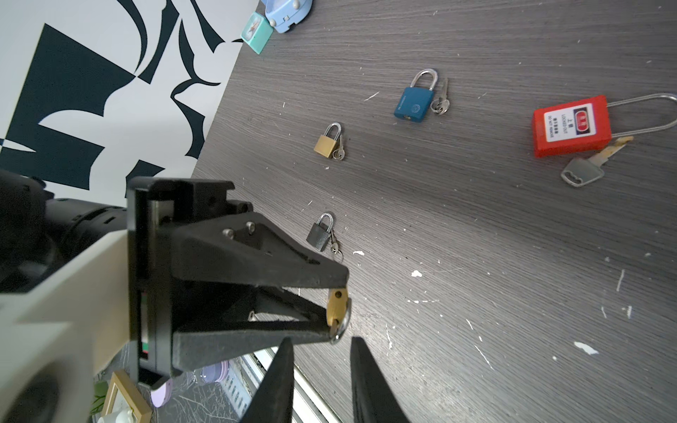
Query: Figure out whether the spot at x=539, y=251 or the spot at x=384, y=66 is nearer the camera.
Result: spot at x=539, y=251
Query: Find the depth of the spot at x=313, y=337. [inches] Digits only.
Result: 4.5
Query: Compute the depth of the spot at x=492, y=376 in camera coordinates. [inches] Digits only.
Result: 8.6
